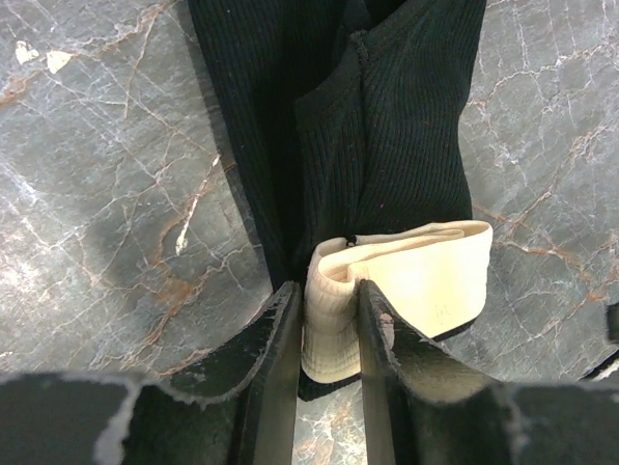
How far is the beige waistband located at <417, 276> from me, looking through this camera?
~14.9 centimeters.
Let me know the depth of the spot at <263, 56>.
~14.1 centimeters.
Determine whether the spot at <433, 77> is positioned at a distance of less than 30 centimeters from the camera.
Yes.
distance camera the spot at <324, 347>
~14.1 centimeters.
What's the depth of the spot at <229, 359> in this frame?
~8.4 centimeters.
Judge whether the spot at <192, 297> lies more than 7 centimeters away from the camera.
Yes.
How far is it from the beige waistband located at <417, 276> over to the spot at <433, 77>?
~6.8 centimeters.
